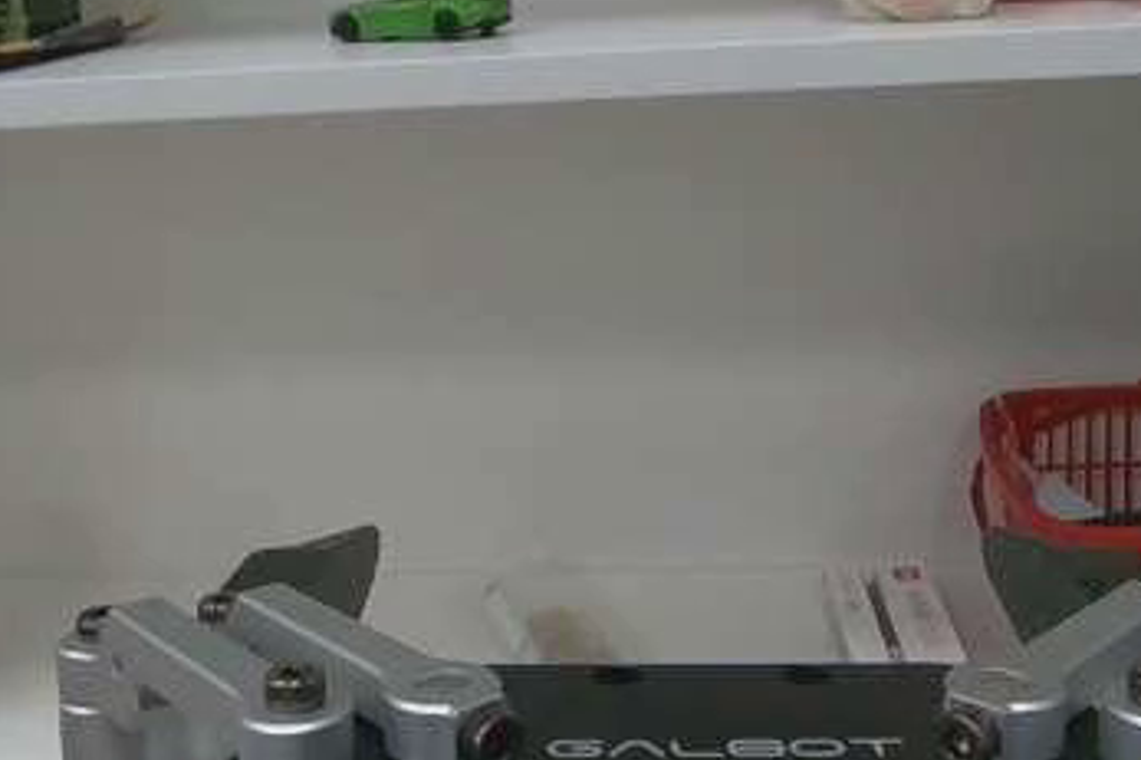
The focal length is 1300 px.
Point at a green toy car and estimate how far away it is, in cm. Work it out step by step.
Position in the image: (422, 14)
Opposite edges: (332, 14), (510, 7)
Span in the image = √((510 - 332)² + (14 - 7)²) = 178 px
True span ≈ 7.9 cm
Depth = focal length · true span / span in the image = 1300 · 7.9 / 178 = 57.7 cm
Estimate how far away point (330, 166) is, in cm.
74.5
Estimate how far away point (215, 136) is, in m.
0.745
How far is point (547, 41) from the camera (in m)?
0.539
